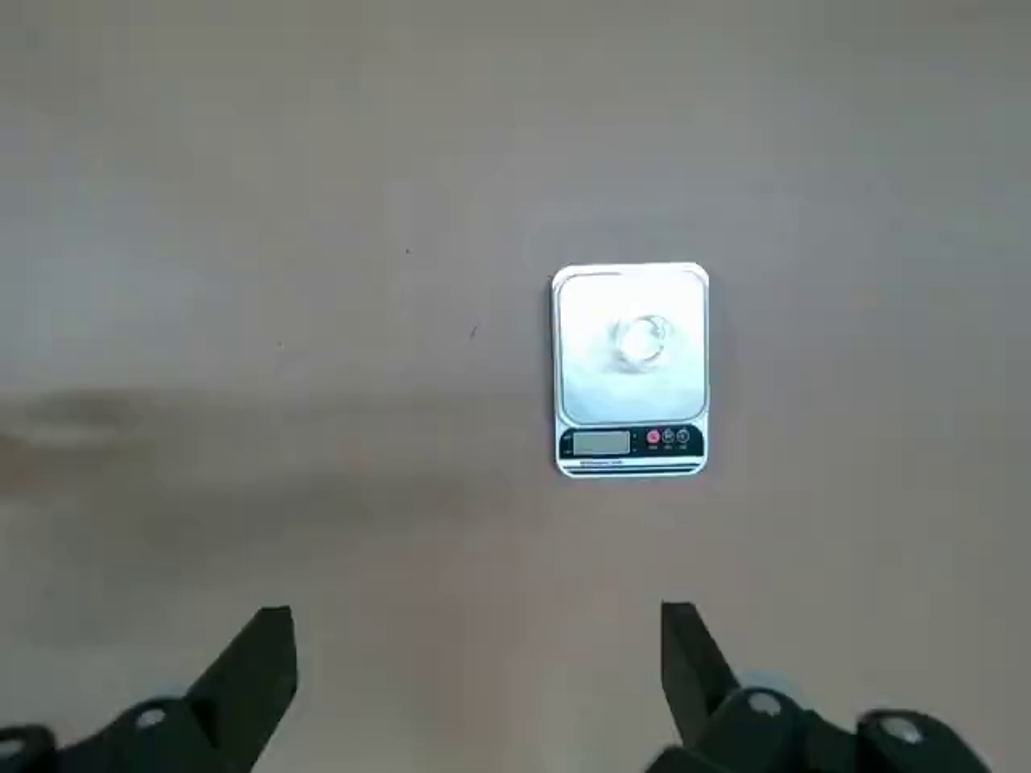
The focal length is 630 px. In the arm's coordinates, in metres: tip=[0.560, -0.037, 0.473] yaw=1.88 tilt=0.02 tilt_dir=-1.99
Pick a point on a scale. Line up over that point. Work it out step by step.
Scale: pixel (632, 377)
Where the gripper would land: (517, 396)
Error right in the picture ≈ 0.107 m
Error up in the picture ≈ 0.020 m
Picture right, in the arm's axes = (cos(yaw), sin(yaw)) = (cos(1.88), sin(1.88)) = (-0.304, 0.953)
Picture up, in the arm's axes = (-sin(yaw), cos(yaw)) = (-0.953, -0.304)
Move = error right × picture right + error up × picture up = 0.107 × (-0.304, 0.953) + 0.020 × (-0.953, -0.304) = (-0.052, 0.096) m
Target = tip + move = (0.560, -0.037) + (-0.052, 0.096) = (0.508, 0.059) m
Distance to move = √((-0.052)² + 0.096²) = 0.109 m
Lined up before the move (within 0.02 m)? 0.109 ≥ 0.02, so no
